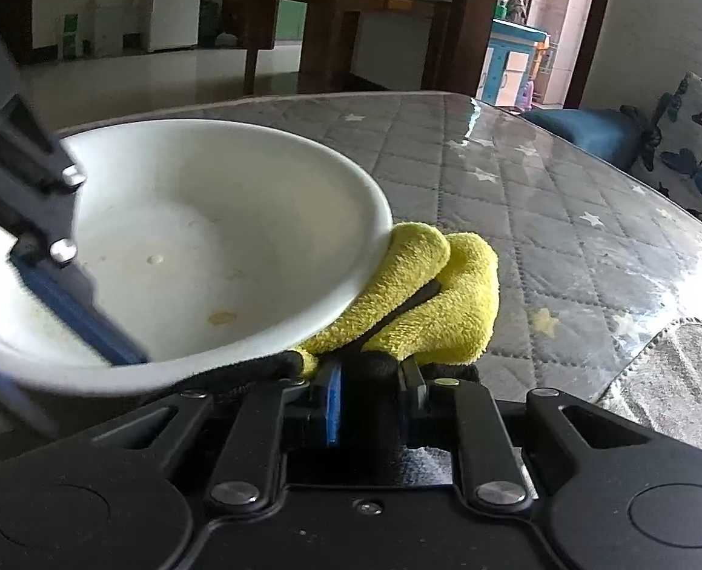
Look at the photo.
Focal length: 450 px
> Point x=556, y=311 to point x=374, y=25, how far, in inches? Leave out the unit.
108.4
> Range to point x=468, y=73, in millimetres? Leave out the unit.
2269
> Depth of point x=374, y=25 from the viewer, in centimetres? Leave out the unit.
247.2
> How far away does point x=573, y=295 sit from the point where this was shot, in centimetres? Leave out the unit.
25.2
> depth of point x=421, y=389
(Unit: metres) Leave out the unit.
0.103
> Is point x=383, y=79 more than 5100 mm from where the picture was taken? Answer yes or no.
No.
